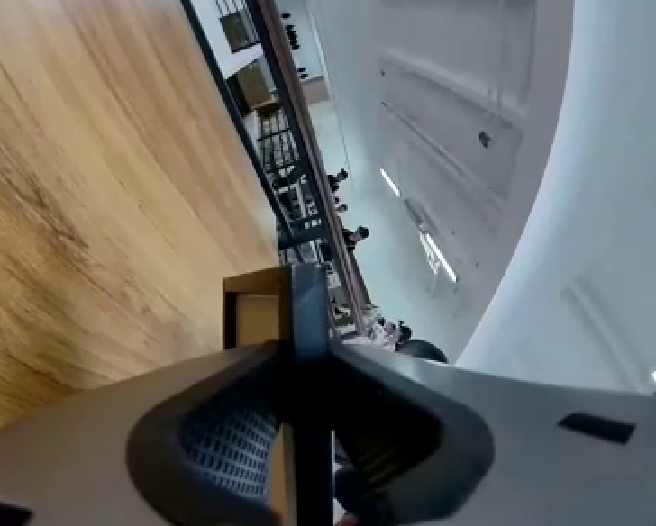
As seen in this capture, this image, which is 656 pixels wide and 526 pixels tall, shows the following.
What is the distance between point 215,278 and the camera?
15.19 inches

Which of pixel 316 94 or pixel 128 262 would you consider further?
pixel 316 94

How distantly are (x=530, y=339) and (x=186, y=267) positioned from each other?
4955 millimetres

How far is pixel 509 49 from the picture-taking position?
2095 millimetres

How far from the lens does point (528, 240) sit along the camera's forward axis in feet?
5.72

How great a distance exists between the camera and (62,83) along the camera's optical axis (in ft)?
0.43

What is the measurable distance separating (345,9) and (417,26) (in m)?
1.61

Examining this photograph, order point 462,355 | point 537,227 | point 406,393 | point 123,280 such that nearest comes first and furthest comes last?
point 406,393 < point 123,280 < point 537,227 < point 462,355

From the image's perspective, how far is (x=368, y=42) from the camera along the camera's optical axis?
4288mm

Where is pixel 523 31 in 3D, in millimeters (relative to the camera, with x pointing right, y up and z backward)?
(2036, 2156, -1804)

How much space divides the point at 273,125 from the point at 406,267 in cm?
395.1

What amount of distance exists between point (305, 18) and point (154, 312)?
6166 millimetres

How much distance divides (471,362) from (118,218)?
15.685 feet

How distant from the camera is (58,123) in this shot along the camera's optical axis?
0.13 m

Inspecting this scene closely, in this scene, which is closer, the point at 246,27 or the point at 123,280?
the point at 123,280

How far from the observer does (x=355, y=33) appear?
4.10 meters

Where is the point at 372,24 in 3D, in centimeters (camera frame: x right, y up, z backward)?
(97.1, 447.2, -396.1)

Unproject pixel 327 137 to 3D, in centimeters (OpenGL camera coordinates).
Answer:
(1.6, 275.0, -557.0)

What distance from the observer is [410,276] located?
5364 millimetres

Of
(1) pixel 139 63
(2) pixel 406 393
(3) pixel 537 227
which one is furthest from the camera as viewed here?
(3) pixel 537 227

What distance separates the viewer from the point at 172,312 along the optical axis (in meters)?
0.26

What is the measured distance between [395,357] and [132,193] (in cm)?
27.4

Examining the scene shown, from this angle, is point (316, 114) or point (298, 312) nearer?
point (298, 312)
